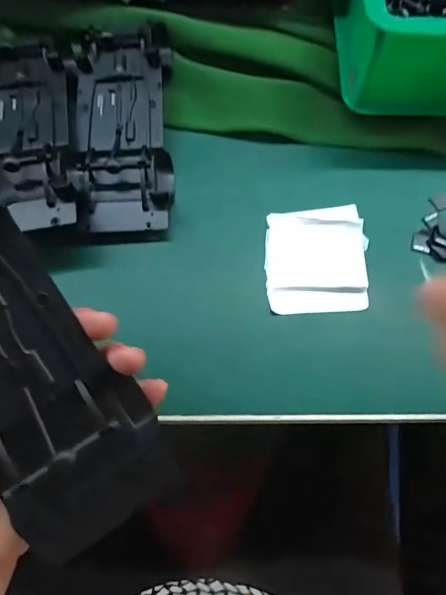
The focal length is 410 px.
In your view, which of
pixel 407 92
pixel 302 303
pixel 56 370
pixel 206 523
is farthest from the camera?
pixel 206 523

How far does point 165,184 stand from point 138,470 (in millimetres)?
207

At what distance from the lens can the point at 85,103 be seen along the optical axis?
32.0cm

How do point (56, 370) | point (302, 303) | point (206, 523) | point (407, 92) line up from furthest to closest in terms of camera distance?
point (206, 523) > point (407, 92) > point (302, 303) > point (56, 370)

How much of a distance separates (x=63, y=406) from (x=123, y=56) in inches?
11.44

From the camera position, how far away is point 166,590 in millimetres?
350

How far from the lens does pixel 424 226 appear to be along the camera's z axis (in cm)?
30.4

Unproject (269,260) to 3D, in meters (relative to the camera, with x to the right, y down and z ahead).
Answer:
(0.033, -0.027, 0.292)

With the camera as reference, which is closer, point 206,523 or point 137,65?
point 137,65

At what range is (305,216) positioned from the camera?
30.5 cm

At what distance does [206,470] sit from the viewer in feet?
2.061

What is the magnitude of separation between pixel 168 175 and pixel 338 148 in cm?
14.0

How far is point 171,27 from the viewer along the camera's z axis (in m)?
0.345

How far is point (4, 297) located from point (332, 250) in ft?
0.708

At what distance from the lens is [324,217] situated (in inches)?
12.00

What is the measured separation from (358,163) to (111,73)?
0.701 feet

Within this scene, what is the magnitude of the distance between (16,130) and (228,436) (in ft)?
1.700

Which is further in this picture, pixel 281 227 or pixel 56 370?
pixel 281 227

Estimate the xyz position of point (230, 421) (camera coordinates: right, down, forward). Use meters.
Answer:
(0.004, 0.074, 0.241)

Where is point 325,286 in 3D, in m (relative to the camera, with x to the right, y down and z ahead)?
(0.072, -0.008, 0.285)

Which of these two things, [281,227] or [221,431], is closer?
[281,227]

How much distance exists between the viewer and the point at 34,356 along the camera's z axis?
177 millimetres

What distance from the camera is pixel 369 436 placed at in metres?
0.511
